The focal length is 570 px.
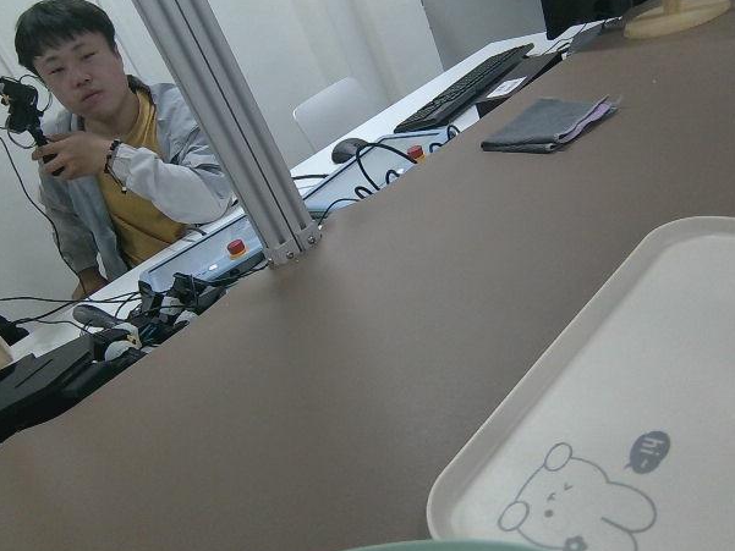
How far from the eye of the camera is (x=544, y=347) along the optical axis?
0.384 m

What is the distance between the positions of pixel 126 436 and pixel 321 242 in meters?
0.305

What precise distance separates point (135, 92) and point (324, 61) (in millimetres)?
1594

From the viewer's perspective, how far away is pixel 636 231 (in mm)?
454

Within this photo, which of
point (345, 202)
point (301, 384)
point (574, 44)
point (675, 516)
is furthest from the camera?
point (574, 44)

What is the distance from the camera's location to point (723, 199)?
0.445 meters

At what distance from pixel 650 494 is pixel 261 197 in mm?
485

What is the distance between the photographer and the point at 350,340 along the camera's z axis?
483 mm

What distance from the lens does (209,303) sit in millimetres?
853

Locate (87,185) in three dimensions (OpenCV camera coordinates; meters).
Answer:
(-0.689, -0.223, 1.398)

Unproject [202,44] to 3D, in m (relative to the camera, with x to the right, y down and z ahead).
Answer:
(-0.165, -0.232, 0.569)

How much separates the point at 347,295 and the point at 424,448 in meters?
0.227

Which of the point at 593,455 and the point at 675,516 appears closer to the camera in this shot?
the point at 675,516

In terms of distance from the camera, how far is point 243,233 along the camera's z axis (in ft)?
3.509

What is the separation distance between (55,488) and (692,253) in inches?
20.74

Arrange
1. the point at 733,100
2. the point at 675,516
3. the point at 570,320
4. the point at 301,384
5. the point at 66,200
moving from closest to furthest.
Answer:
1. the point at 675,516
2. the point at 570,320
3. the point at 301,384
4. the point at 733,100
5. the point at 66,200

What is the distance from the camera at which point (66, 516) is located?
1.412 feet

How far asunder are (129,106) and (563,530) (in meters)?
1.320

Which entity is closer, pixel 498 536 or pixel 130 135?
pixel 498 536

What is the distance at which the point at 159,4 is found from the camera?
543mm

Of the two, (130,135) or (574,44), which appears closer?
(574,44)

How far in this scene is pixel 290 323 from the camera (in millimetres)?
547

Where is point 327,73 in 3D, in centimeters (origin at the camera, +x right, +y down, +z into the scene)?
(-20.1, -100.6, 283.4)
